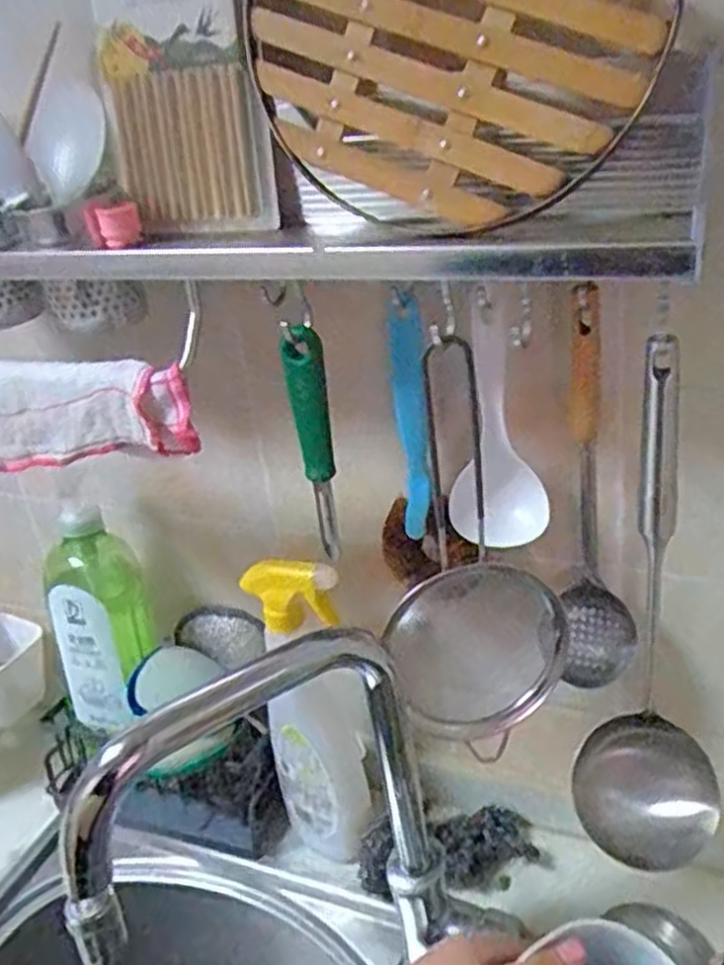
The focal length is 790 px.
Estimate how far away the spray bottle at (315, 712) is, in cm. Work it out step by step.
Edges: (286, 560), (347, 863)
True size parallel to the image plane ≈ 26.4 cm
Size in pixels = √((347 - 286)² + (863 - 560)²) = 309 px
Distance = focal length × true size / size in pixels = 790 × 26.4 / 309 = 67.5 cm
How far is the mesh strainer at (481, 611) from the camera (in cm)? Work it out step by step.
Edges: (469, 344), (414, 726)
True size parallel to the image plane ≈ 26.7 cm
Size in pixels = √((469 - 414)² + (726 - 344)²) = 386 px
Distance = focal length × true size / size in pixels = 790 × 26.7 / 386 = 54.6 cm
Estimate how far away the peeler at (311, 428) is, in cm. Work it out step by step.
Edges: (297, 324), (334, 561)
True size parallel to the image plane ≈ 15.8 cm
Size in pixels = √((334 - 297)² + (561 - 324)²) = 240 px
Distance = focal length × true size / size in pixels = 790 × 15.8 / 240 = 52.0 cm
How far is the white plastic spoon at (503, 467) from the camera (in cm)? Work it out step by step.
Edges: (497, 286), (495, 549)
True size parallel to the image plane ≈ 18.2 cm
Size in pixels = √((497 - 495)² + (549 - 286)²) = 263 px
Distance = focal length × true size / size in pixels = 790 × 18.2 / 263 = 54.7 cm
